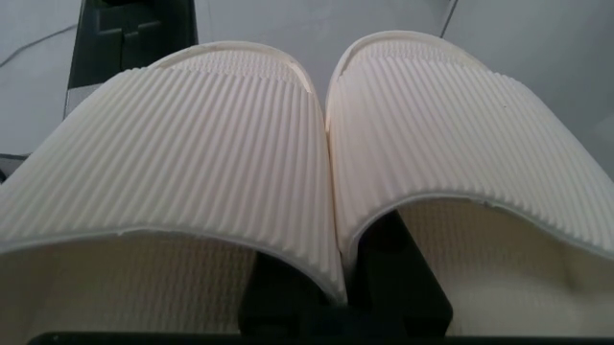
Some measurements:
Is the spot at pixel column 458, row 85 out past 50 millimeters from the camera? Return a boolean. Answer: True
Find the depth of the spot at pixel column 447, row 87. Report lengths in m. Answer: The depth is 0.120 meters.
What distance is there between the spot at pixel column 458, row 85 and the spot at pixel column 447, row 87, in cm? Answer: About 0.5 centimeters.
